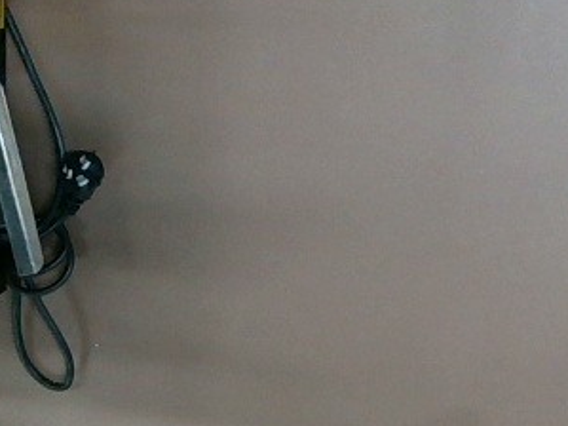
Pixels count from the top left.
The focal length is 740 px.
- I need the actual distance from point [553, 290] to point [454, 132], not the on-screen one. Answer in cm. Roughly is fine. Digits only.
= 16
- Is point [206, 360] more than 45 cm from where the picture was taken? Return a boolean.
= True
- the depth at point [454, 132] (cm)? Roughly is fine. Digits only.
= 57
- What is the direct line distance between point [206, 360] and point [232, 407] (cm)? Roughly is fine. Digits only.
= 5
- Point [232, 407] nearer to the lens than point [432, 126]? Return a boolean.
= False
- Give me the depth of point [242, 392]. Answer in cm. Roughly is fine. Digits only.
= 66
